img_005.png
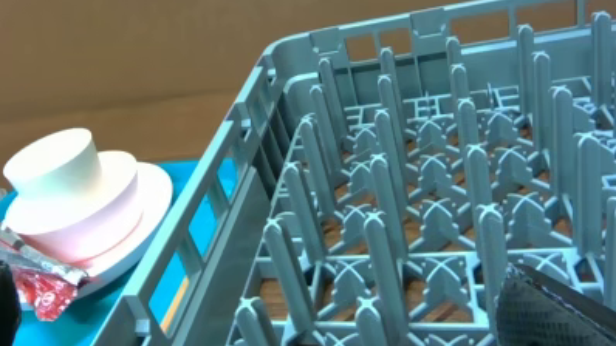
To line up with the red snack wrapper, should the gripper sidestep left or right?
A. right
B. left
B
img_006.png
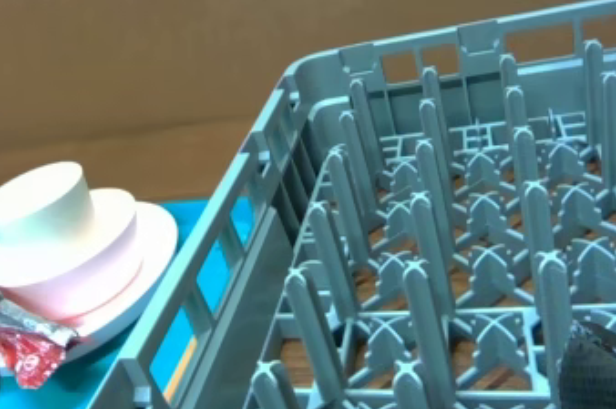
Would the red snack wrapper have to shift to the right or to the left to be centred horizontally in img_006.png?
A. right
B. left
A
